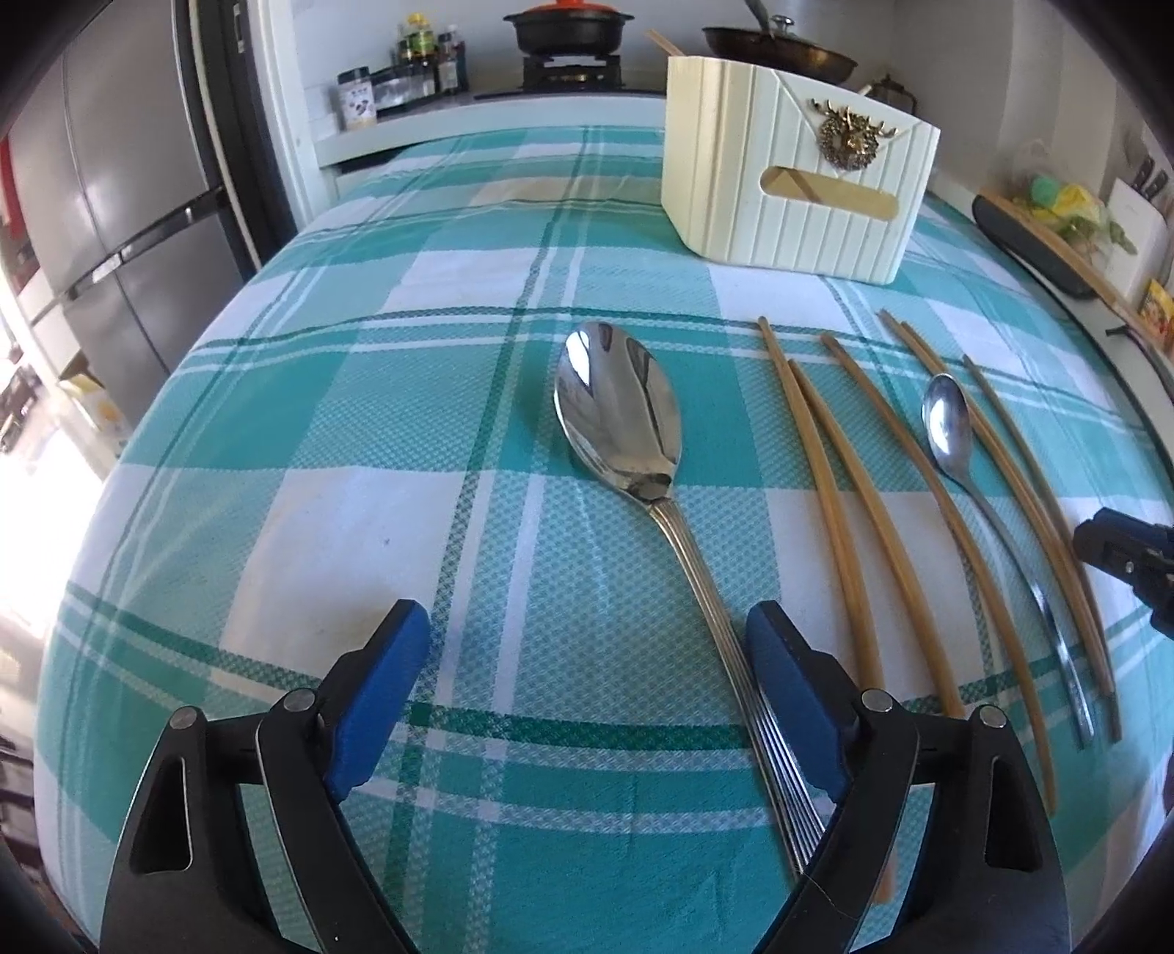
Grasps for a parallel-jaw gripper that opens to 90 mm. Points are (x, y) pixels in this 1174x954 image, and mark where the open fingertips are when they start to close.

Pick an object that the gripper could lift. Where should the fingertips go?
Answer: [[523, 418], [706, 420]]

